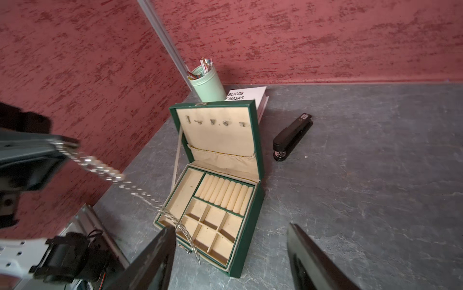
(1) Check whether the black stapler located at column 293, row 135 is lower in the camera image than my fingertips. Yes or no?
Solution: No
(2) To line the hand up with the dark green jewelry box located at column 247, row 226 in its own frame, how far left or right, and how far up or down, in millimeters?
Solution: Right: 38 millimeters / down: 209 millimeters
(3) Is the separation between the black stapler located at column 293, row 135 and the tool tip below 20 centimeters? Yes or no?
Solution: No
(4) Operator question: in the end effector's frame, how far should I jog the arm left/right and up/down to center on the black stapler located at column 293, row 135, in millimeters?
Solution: Right: 171 millimeters / down: 93 millimeters
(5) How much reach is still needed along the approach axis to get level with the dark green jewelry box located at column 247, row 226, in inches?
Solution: About 6.5 inches
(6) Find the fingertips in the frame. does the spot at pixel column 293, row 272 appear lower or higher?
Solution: Lower
